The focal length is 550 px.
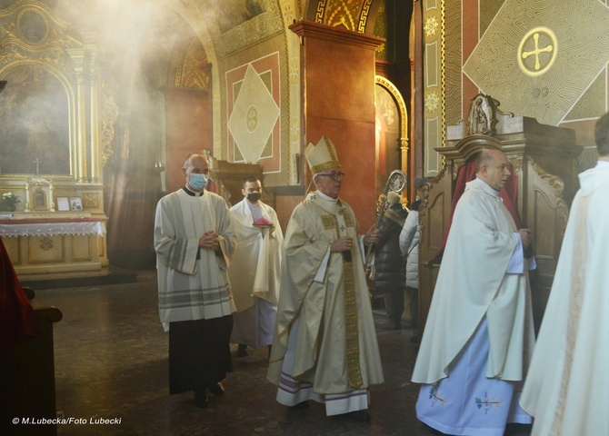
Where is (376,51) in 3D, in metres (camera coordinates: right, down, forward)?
(1.40, -3.24, 10.64)

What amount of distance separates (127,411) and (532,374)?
2.79 metres

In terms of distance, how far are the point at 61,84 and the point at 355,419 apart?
1030 cm

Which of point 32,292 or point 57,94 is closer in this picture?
point 32,292

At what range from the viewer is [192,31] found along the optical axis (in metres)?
12.2

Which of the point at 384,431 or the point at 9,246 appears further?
the point at 9,246

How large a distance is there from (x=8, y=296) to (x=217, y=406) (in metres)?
1.86

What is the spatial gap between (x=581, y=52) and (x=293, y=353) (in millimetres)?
3847

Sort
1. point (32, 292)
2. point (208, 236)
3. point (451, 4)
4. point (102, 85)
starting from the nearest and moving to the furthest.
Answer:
1. point (32, 292)
2. point (208, 236)
3. point (451, 4)
4. point (102, 85)

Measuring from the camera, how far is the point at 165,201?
4.20 metres

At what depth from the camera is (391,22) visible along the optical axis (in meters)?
10.5

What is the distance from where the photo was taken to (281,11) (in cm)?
901

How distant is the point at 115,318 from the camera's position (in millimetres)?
7219

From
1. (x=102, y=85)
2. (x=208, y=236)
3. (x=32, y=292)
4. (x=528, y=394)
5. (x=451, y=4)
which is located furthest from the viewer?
(x=102, y=85)

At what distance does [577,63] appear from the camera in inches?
201

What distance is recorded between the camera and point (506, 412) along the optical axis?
3363 mm

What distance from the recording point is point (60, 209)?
11.0 metres

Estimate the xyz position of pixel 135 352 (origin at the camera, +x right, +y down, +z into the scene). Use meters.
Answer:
(-1.70, 1.36, 5.54)

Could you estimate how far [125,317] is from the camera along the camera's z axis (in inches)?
286

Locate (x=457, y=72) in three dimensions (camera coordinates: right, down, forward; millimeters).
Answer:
(1734, -1652, 6203)

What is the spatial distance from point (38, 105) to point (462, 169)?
31.2ft

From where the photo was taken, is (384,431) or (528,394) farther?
(384,431)

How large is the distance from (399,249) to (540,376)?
3.86 metres
